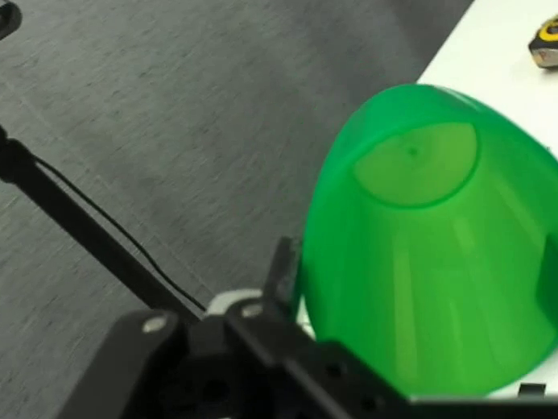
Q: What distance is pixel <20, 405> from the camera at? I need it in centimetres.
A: 89.6 cm
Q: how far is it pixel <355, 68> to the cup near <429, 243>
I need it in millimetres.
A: 1169 mm
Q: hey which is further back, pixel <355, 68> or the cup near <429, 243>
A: pixel <355, 68>
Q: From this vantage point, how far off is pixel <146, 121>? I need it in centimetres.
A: 102.0 cm
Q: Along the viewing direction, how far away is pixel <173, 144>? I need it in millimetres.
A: 1046 mm
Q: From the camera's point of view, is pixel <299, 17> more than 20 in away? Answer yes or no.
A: yes
